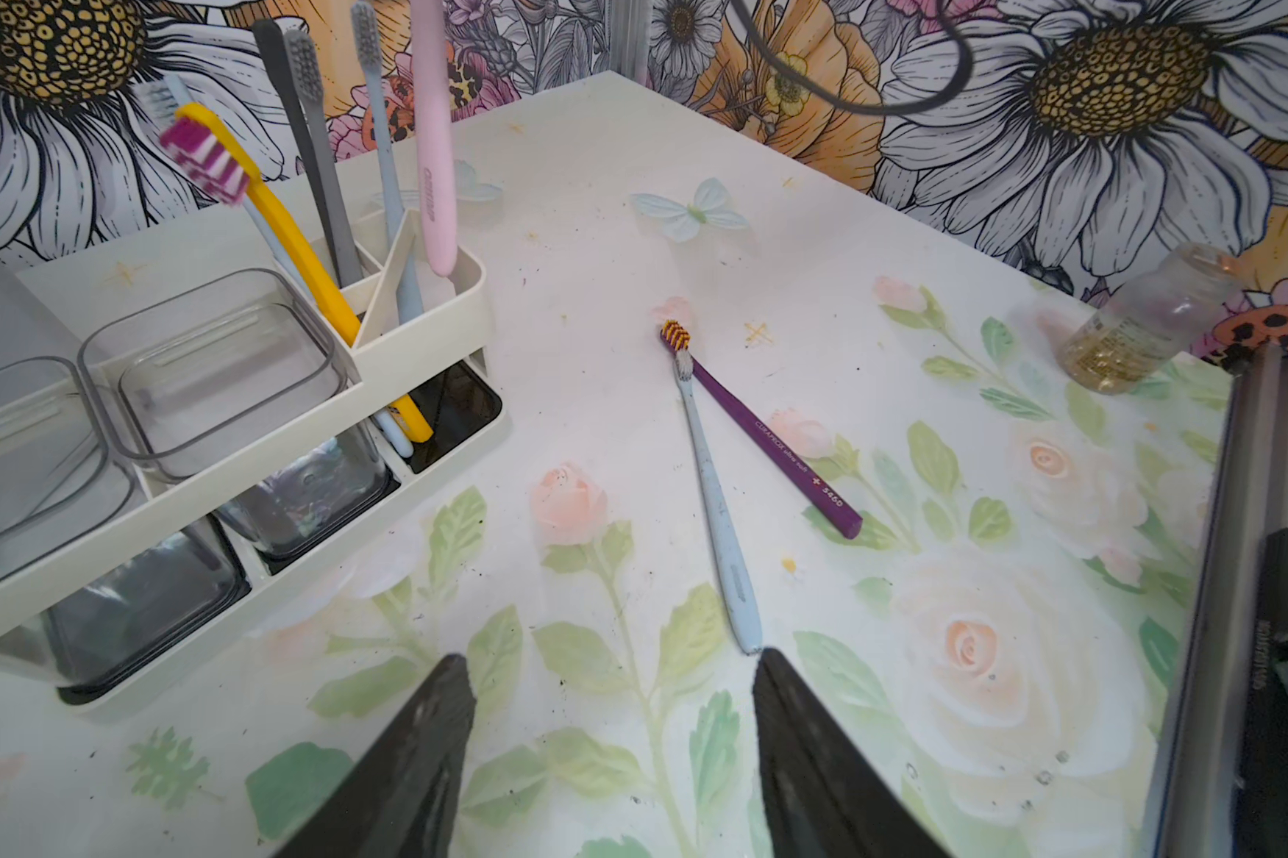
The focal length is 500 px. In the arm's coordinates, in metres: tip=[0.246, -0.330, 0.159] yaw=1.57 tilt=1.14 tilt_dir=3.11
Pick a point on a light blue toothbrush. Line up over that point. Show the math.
Light blue toothbrush: pixel (716, 510)
Going straight down, the gripper lands at: (596, 760)
Error right in the image ≈ 0.068 m
Error up in the image ≈ 0.113 m
Image right, in the arm's axes = (cos(yaw), sin(yaw)) = (cos(1.57), sin(1.57)) = (0.001, 1.000)
Image up, in the arm's axes = (-sin(yaw), cos(yaw)) = (-1.000, 0.001)
Move = error right · image right + error up · image up = 0.068 · (0.001, 1.000) + 0.113 · (-1.000, 0.001) = (-0.113, 0.068) m
Goal = tip + move = (0.246, -0.330) + (-0.113, 0.068) = (0.133, -0.262) m
Length of the move = √((-0.113)² + 0.068²) = 0.132 m
Lined up before moving (within 0.02 m)? 0.132 ≥ 0.02, so no
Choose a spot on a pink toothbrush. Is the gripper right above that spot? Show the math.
Pink toothbrush: pixel (433, 129)
Going straight down, the gripper lands at: (596, 760)
Error right in the image ≈ -0.066 m
Error up in the image ≈ 0.165 m
Image right, in the arm's axes = (cos(yaw), sin(yaw)) = (cos(1.57), sin(1.57)) = (0.001, 1.000)
Image up, in the arm's axes = (-sin(yaw), cos(yaw)) = (-1.000, 0.001)
Move = error right · image right + error up · image up = -0.066 · (0.001, 1.000) + 0.165 · (-1.000, 0.001) = (-0.165, -0.066) m
Goal = tip + move = (0.246, -0.330) + (-0.165, -0.066) = (0.081, -0.396) m
Length of the move = √((-0.165)² + (-0.066)²) = 0.178 m
Lined up (within 0.02 m)? 0.178 ≥ 0.02, so no
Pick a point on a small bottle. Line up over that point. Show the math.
Small bottle: pixel (1148, 318)
Going straight down, the gripper lands at: (596, 760)
Error right in the image ≈ 0.366 m
Error up in the image ≈ 0.225 m
Image right, in the arm's axes = (cos(yaw), sin(yaw)) = (cos(1.57), sin(1.57)) = (0.001, 1.000)
Image up, in the arm's axes = (-sin(yaw), cos(yaw)) = (-1.000, 0.001)
Move = error right · image right + error up · image up = 0.366 · (0.001, 1.000) + 0.225 · (-1.000, 0.001) = (-0.225, 0.366) m
Goal = tip + move = (0.246, -0.330) + (-0.225, 0.366) = (0.021, 0.036) m
Length of the move = √((-0.225)² + 0.366²) = 0.430 m
Lined up before moving (within 0.02 m)? 0.430 ≥ 0.02, so no
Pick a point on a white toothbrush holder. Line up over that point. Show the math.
White toothbrush holder: pixel (425, 335)
Going straight down, the gripper lands at: (596, 760)
Error right in the image ≈ -0.081 m
Error up in the image ≈ 0.140 m
Image right, in the arm's axes = (cos(yaw), sin(yaw)) = (cos(1.57), sin(1.57)) = (0.001, 1.000)
Image up, in the arm's axes = (-sin(yaw), cos(yaw)) = (-1.000, 0.001)
Move = error right · image right + error up · image up = -0.081 · (0.001, 1.000) + 0.140 · (-1.000, 0.001) = (-0.140, -0.081) m
Goal = tip + move = (0.246, -0.330) + (-0.140, -0.081) = (0.106, -0.411) m
Length of the move = √((-0.140)² + (-0.081)²) = 0.162 m
Lined up before moving (within 0.02 m)? 0.162 ≥ 0.02, so no
